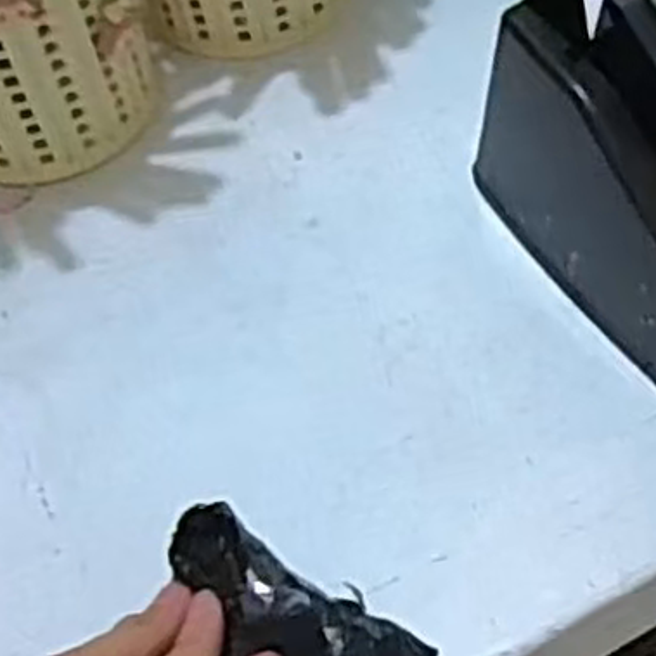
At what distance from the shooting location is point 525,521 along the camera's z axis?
32.7cm

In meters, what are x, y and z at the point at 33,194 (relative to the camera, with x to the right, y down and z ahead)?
(-0.102, -0.046, 0.423)

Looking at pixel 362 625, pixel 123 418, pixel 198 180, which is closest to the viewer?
pixel 362 625

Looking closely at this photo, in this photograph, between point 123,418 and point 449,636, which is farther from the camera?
point 123,418

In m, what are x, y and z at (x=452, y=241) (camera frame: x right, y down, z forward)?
(0.041, -0.028, 0.385)

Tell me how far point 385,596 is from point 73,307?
0.469 feet

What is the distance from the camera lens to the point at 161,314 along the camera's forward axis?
38.3 cm

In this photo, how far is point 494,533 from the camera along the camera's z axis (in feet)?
1.072

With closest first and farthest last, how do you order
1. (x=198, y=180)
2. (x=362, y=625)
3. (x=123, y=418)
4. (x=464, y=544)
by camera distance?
(x=362, y=625) → (x=464, y=544) → (x=123, y=418) → (x=198, y=180)

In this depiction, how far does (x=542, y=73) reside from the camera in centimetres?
32.3

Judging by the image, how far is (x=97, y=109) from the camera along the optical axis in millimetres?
409

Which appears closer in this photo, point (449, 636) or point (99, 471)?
point (449, 636)

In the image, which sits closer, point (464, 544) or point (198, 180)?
point (464, 544)

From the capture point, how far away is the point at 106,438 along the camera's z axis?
359 millimetres

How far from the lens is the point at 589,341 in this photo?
357 mm

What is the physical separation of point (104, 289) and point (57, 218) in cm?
3.8

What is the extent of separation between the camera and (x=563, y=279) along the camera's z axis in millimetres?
367

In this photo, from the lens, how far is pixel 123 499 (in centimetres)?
34.8

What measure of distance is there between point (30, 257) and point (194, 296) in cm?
6.0

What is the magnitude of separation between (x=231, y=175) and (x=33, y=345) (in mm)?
88

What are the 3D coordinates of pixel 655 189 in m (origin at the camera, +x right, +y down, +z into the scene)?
(0.087, -0.037, 0.311)

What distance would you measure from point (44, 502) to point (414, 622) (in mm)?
114

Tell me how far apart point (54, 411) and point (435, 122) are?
0.528ft
